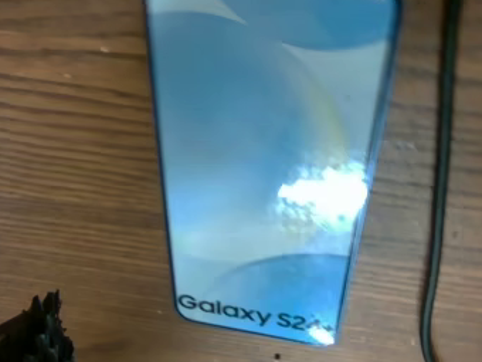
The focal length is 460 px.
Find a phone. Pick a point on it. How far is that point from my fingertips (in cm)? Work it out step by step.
Where the fingertips would meet: at (278, 333), depth ~ 9.5 cm
Phone: at (274, 33), depth ~ 13.3 cm
Forward = object depth - fingertip depth = 13.3 - 9.5 = 3.8 cm
Right of the fingertips ~ -0.2 cm
Down from the fingertips ~ -7.3 cm
Distance = sqrt(forward**2 + right**2 + down**2) = sqrt(3.8**2 + (-0.2)**2 + (-7.3)**2) = 8.2 cm
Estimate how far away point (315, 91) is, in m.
0.14
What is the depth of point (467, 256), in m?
0.18
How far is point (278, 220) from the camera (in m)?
0.17
